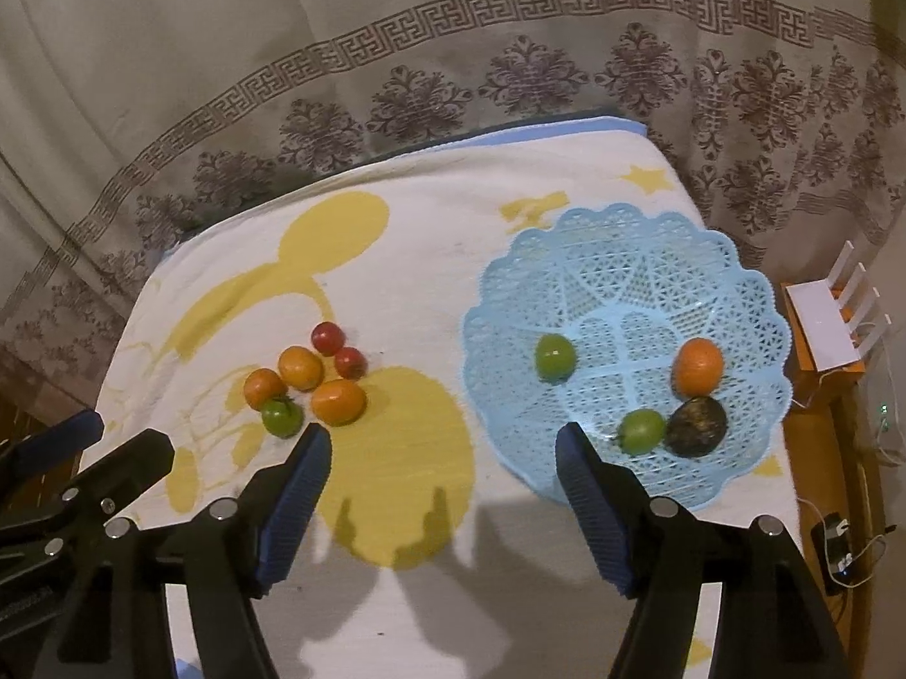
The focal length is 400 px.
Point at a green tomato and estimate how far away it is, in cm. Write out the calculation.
Pixel: (557, 356)
Endpoints: (555, 334), (555, 382)
Apparent size = 382 - 334 = 48 px
Physical size: about 3.2 cm
Depth = focal length * physical size / apparent size = 400 * 3.2 / 48 = 26.7 cm
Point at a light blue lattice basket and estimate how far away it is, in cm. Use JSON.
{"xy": [617, 281], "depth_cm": 28.0}
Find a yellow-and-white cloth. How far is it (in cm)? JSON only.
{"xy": [445, 605], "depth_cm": 21.1}
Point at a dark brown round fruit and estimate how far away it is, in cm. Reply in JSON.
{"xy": [696, 428], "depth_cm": 18.8}
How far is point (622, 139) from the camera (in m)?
0.375
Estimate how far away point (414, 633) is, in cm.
20.5
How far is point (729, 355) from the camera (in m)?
0.217
